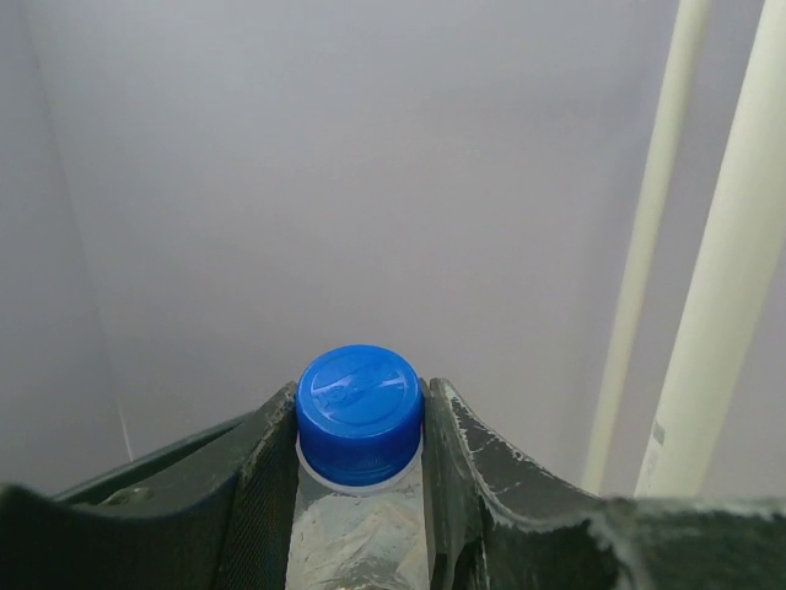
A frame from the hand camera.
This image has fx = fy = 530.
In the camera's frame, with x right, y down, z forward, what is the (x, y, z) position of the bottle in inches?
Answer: (-0.5, 1.4, 4.6)
